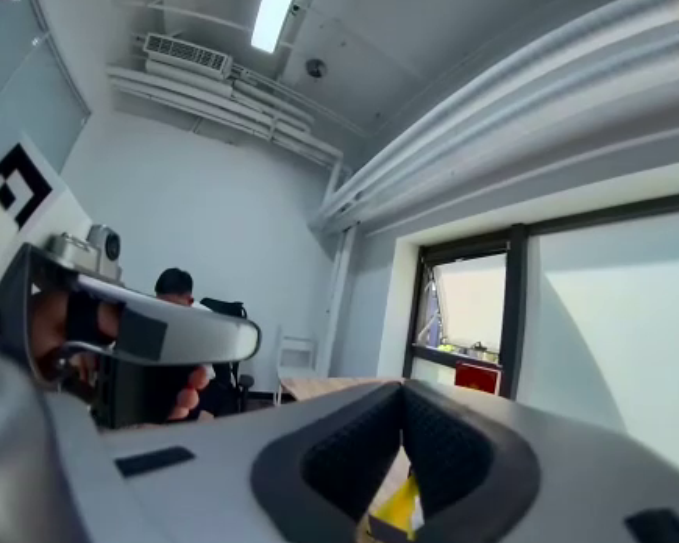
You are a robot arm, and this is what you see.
Operator: Looking at this photo, what's the depth of the point at (325, 138)? Give it in mm. Digits only.
Robot: 2575
Operator: what is distance of the point at (526, 372) to the camera
Give it in mm. Digits only.
Robot: 971
Operator: Is the point at (498, 378) at less than 1000 millimeters from the camera? Write 1 for yes and 0 for no.
Robot: 1
Operator: i need the depth for the point at (408, 63)
Give it in mm. Digits only.
Robot: 1604
